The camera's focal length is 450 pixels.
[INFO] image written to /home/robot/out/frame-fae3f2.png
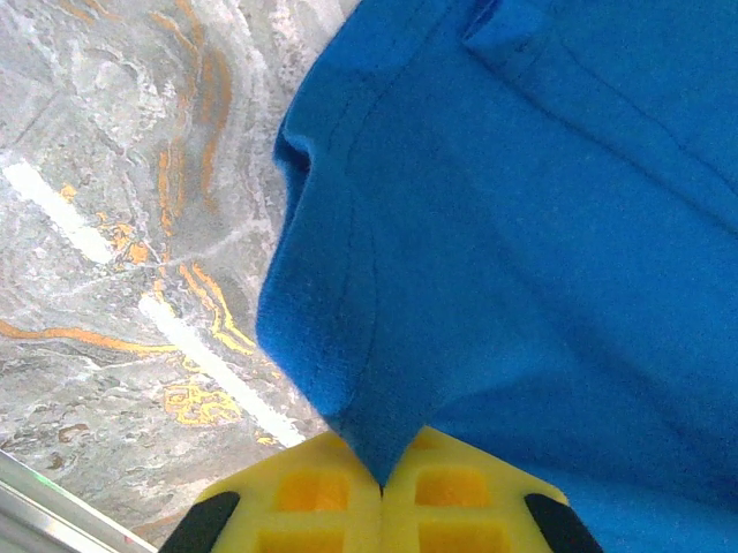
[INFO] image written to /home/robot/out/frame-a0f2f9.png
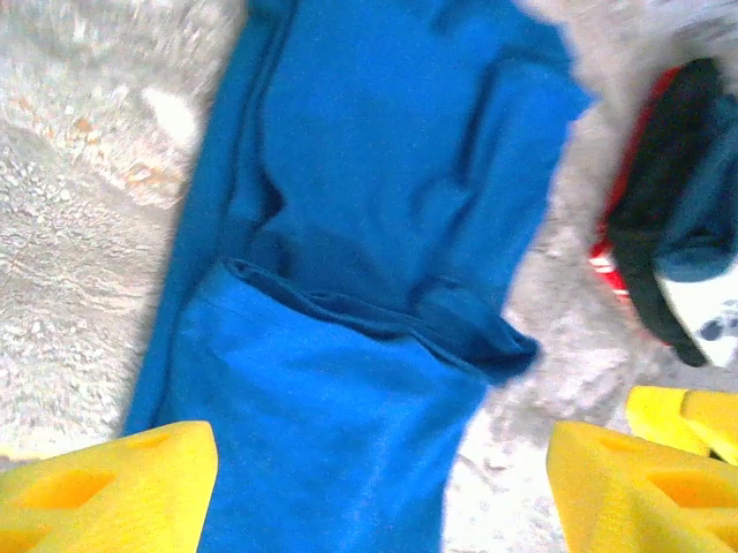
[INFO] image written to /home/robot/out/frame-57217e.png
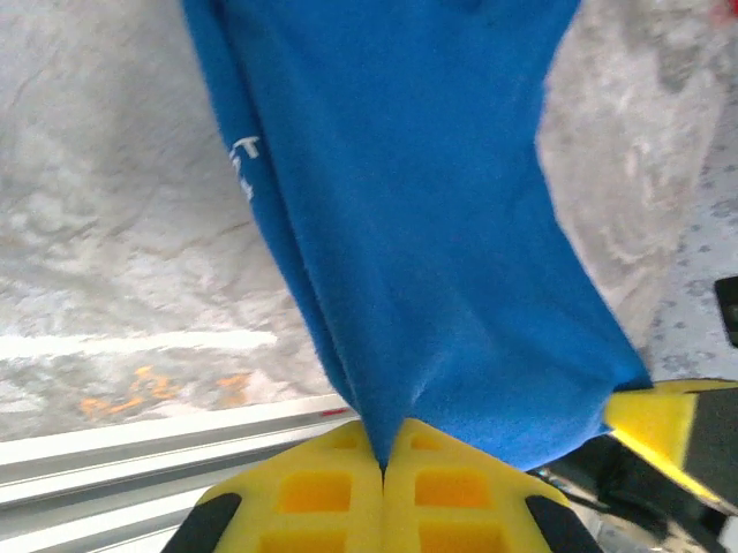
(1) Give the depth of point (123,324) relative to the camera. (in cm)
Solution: ~17.4 centimetres
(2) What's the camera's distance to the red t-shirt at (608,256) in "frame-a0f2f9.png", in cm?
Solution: ~40.8 centimetres
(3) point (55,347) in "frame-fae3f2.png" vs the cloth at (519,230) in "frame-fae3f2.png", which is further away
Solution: the cloth at (519,230) in "frame-fae3f2.png"
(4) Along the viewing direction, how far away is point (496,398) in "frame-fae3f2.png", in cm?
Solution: ~16.1 centimetres
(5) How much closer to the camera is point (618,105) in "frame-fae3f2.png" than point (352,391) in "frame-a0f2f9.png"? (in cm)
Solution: 8.9 centimetres
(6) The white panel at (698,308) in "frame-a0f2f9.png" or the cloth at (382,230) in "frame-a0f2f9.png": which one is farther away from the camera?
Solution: the white panel
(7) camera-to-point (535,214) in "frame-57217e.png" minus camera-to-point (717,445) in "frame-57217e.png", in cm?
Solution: ~8.2 centimetres
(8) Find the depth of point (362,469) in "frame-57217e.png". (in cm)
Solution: ~7.0 centimetres
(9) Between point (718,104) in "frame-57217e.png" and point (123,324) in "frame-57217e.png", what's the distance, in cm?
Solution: ~69.6 centimetres
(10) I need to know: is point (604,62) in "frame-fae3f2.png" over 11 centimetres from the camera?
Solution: yep
